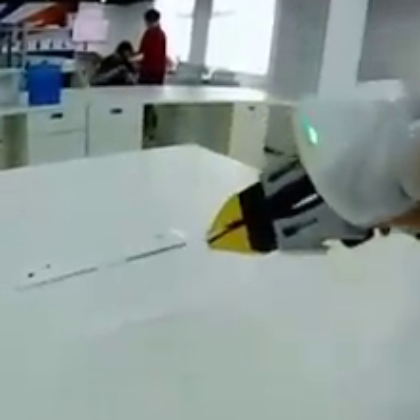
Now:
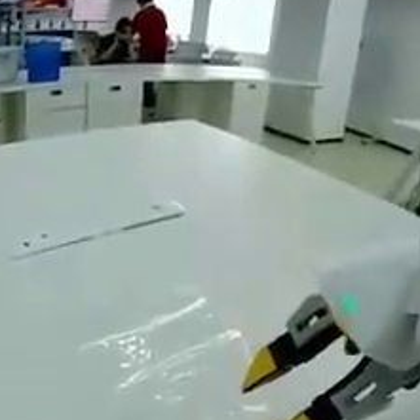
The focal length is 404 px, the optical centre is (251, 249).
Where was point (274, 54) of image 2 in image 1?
[273, 74]
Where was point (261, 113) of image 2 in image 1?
[261, 135]
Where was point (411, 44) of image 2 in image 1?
[409, 62]
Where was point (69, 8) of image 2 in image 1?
[69, 28]
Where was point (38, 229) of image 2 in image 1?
[42, 259]
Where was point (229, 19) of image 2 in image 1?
[227, 40]
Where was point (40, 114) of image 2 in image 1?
[41, 137]
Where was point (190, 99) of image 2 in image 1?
[190, 122]
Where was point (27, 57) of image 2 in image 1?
[28, 79]
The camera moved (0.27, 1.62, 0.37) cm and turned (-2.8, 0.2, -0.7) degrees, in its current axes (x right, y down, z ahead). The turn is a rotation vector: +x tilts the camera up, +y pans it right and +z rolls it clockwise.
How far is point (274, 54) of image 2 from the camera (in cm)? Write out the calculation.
Match in image 1: (273, 74)
Lens distortion: too large to triangulate
Depth by eye ≈ 423.3 cm
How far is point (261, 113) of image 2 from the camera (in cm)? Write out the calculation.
Match in image 1: (261, 135)
Lens distortion: too large to triangulate
Depth by eye ≈ 333.4 cm
